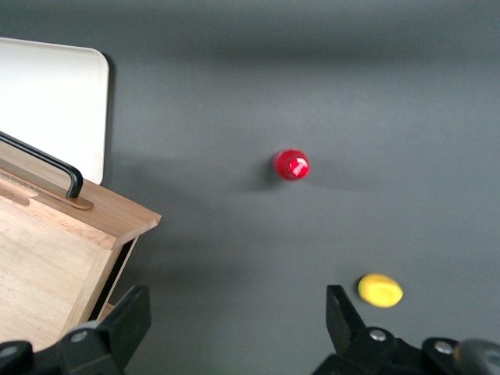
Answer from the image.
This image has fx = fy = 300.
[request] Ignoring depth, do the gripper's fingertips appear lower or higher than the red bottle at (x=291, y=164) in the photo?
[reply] lower
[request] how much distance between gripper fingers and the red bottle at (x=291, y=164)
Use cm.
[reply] 28.6 centimeters
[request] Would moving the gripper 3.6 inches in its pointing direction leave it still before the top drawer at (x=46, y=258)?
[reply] yes
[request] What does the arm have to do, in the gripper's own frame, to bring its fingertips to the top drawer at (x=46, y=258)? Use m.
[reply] 0.259 meters left, 0.067 meters down, 0.221 meters forward
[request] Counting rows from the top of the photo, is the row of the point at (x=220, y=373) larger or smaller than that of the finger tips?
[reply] larger
